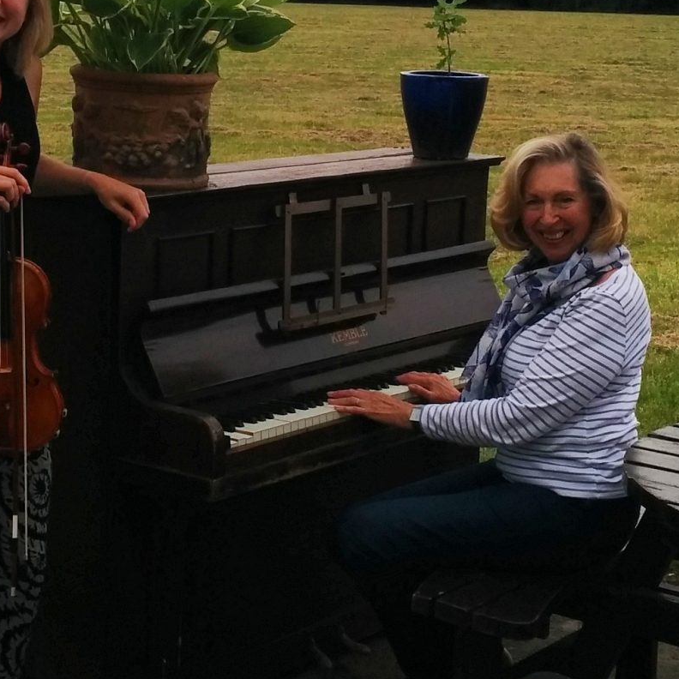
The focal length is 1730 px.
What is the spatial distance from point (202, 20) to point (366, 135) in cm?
1405

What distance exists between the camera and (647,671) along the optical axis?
4902 millimetres

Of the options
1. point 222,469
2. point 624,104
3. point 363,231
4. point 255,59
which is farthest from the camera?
point 255,59

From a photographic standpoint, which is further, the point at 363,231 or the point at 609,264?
the point at 363,231

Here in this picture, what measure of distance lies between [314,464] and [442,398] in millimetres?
414

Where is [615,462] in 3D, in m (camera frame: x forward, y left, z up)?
(4.19, -0.67, -0.30)

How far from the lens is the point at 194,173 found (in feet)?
14.4

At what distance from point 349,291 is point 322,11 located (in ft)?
134

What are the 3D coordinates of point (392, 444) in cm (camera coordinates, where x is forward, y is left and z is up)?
(469, -14, -28)

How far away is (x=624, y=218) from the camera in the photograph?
4.24 metres

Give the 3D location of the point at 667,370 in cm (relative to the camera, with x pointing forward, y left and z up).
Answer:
(856, -163, -15)

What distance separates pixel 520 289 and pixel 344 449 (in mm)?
613

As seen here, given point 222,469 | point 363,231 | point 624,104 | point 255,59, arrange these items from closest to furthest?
point 222,469, point 363,231, point 624,104, point 255,59

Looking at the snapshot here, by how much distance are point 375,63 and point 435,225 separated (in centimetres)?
2332

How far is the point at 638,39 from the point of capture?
124 feet

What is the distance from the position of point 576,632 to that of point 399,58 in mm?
25537

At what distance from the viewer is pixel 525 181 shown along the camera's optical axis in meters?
4.17

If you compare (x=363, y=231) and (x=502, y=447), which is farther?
(x=363, y=231)

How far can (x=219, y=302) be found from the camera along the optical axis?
4.43m

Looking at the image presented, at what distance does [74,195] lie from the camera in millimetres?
4158

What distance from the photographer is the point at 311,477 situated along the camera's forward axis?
4988 mm

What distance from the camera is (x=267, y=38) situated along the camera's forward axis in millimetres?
4440

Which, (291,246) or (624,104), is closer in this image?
(291,246)
